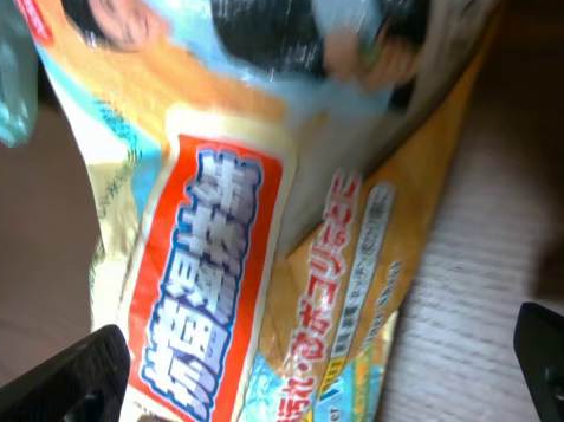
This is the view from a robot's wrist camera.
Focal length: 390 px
The Euclidean distance from the gripper fingertips to the snack bag at (x=239, y=98) is 0.061m.
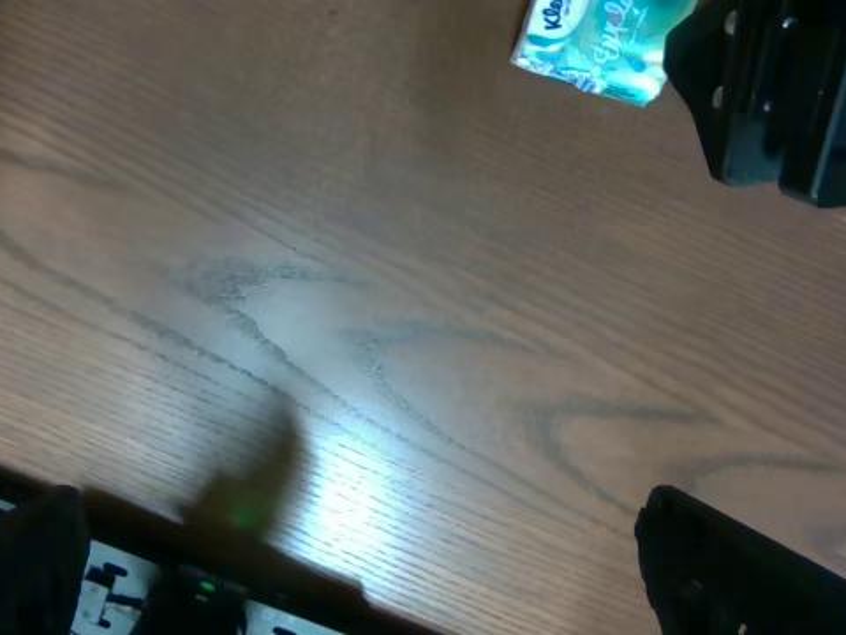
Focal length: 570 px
The Euclidean distance from the gripper fingertips to the teal packet is 0.263m.
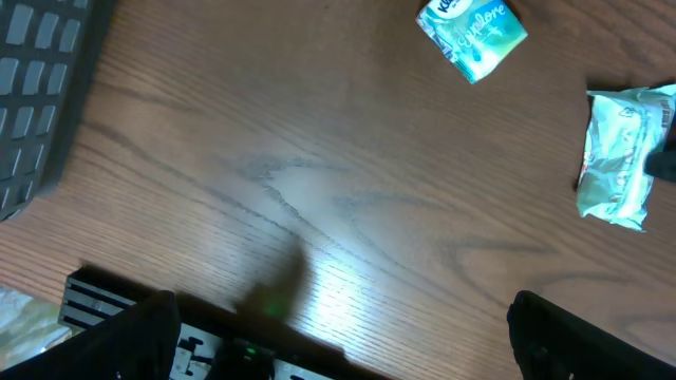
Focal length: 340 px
The Euclidean distance from the gripper fingertips to the teal packet at (x=632, y=112) is 0.344m.
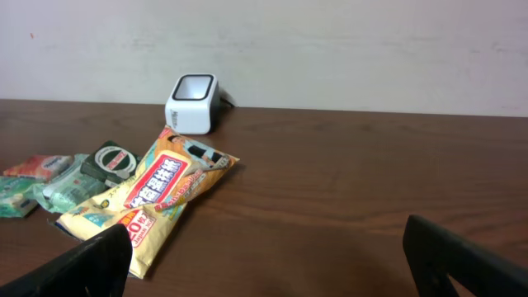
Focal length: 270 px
The Euclidean distance from the gripper fingertips to the teal packet at (x=74, y=186) is 0.348m.
